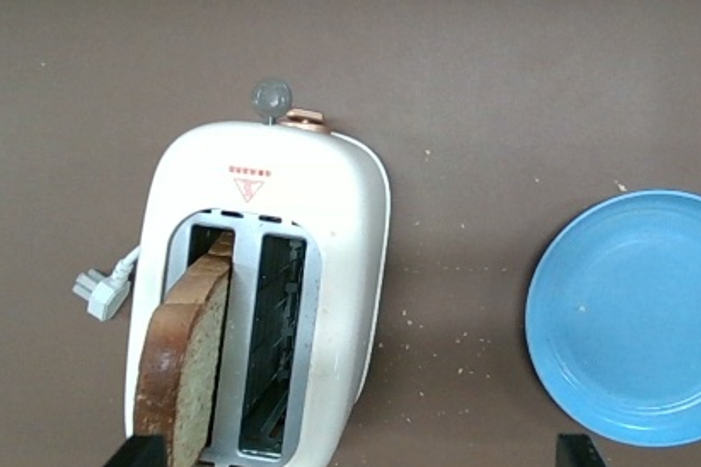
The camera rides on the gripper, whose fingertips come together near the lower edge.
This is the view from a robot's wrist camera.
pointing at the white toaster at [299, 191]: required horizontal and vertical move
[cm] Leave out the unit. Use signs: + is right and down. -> [-4.8, -4.8]
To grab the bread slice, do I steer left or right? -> left
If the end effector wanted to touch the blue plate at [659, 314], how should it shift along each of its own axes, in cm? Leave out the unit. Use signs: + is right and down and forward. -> [20.9, 5.9, 34.8]
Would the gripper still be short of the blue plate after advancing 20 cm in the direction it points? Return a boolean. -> True
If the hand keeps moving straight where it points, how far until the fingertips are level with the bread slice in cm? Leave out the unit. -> 13.7
